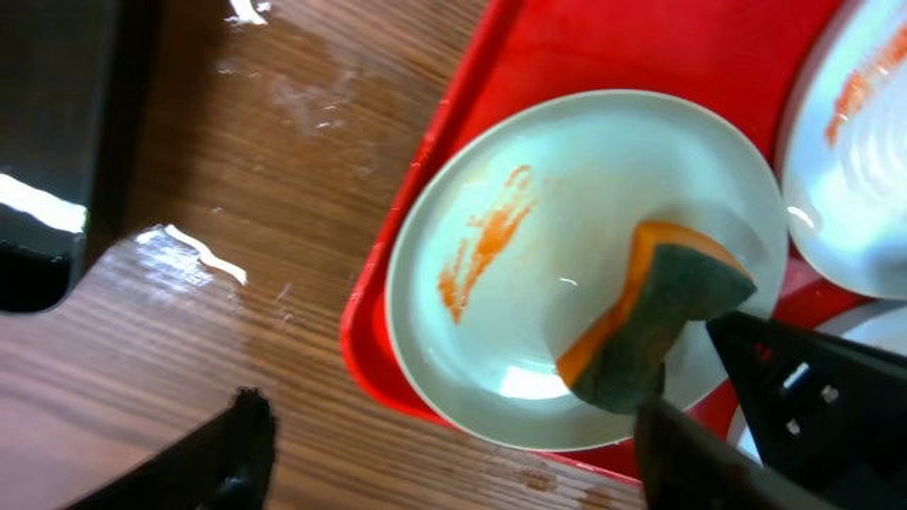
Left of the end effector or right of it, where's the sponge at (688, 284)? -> Right
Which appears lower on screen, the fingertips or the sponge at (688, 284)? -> The fingertips
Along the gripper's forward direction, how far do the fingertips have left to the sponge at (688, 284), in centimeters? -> Roughly 10 cm
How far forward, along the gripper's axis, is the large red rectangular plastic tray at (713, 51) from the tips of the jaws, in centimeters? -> Roughly 14 cm
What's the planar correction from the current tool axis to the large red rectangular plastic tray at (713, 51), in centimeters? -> Right by 11 cm / up by 7 cm
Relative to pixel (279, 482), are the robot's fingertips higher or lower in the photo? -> Higher
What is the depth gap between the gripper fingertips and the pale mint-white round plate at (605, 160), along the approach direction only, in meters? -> Roughly 0.13 m
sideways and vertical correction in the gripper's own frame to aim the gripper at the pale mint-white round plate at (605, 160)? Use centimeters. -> Right by 7 cm / up by 2 cm
